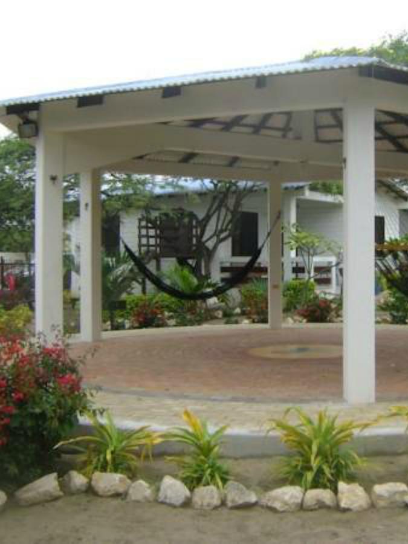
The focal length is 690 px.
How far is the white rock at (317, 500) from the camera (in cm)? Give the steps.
Edges: (302, 500), (336, 497)
Actual size ≈ 18.9 cm
Size in the image = √((336 - 302)² + (500 - 497)²) = 34 px
Depth = focal length · actual size / size in the image = 690 · 18.9 / 34 = 383.6 cm
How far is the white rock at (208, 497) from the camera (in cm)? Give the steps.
Edges: (191, 497), (222, 497)
Actual size ≈ 17.3 cm
Size in the image = 222 - 191 = 31 px
Depth = focal length · actual size / size in the image = 690 · 17.3 / 31 = 385.1 cm
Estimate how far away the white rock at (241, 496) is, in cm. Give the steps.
Edges: (223, 496), (258, 496)
Actual size ≈ 19.2 cm
Size in the image = 258 - 223 = 35 px
Depth = focal length · actual size / size in the image = 690 · 19.2 / 35 = 378.5 cm
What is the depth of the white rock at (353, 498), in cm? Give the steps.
Edges: (336, 496), (369, 496)
Actual size ≈ 18.0 cm
Size in the image = 369 - 336 = 33 px
Depth = focal length · actual size / size in the image = 690 · 18.0 / 33 = 376.4 cm
